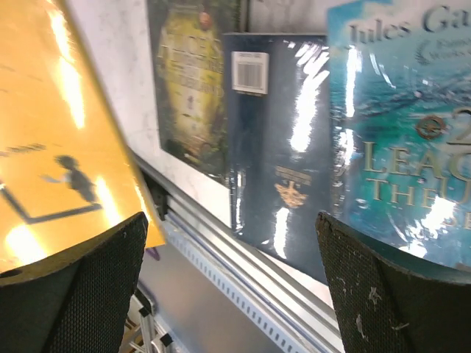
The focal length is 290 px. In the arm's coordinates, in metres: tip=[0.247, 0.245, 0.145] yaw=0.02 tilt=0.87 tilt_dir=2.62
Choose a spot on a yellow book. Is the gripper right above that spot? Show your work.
Yellow book: at (68, 124)
Where the gripper would land: (332, 159)
Error right in the picture: about -0.184 m
Error up in the picture: about 0.016 m
Picture right, in the arm's axes = (cos(yaw), sin(yaw)) = (cos(0.02), sin(0.02)) = (1.000, 0.020)
Picture up, in the arm's axes = (-sin(yaw), cos(yaw)) = (-0.020, 1.000)
Move = error right * picture right + error up * picture up = -0.184 * (1.000, 0.020) + 0.016 * (-0.020, 1.000) = (-0.184, 0.012) m
New position = tip + move = (0.247, 0.245) + (-0.184, 0.012) = (0.063, 0.257) m
Length of the move = sqrt((-0.184)^2 + 0.012^2) = 0.184 m
Lined up (within 0.02 m)? 0.184 >= 0.02, so no
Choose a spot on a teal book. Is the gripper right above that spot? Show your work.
Teal book: at (399, 62)
Where the gripper would land: (332, 159)
Error right in the picture: about 0.037 m
Error up in the picture: about 0.071 m
Picture right, in the arm's axes = (cos(yaw), sin(yaw)) = (cos(0.02), sin(0.02)) = (1.000, 0.020)
Picture up, in the arm's axes = (-sin(yaw), cos(yaw)) = (-0.020, 1.000)
Move = error right * picture right + error up * picture up = 0.037 * (1.000, 0.020) + 0.071 * (-0.020, 1.000) = (0.036, 0.072) m
New position = tip + move = (0.247, 0.245) + (0.036, 0.072) = (0.283, 0.317) m
Length of the move = sqrt(0.036^2 + 0.072^2) = 0.080 m
Lined up (within 0.02 m)? 0.080 >= 0.02, so no
